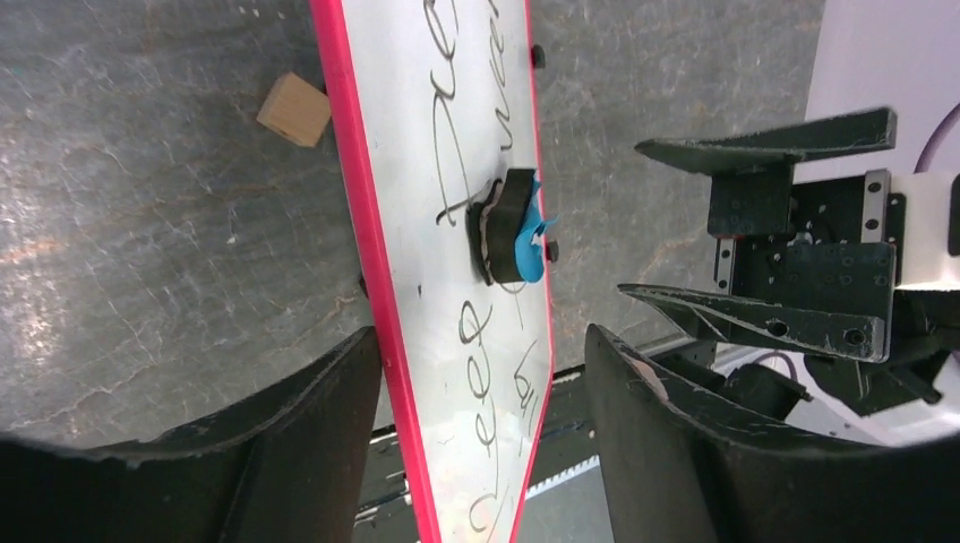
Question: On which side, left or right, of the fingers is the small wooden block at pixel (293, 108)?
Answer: left

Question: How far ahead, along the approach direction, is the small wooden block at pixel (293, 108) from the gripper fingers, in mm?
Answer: 166

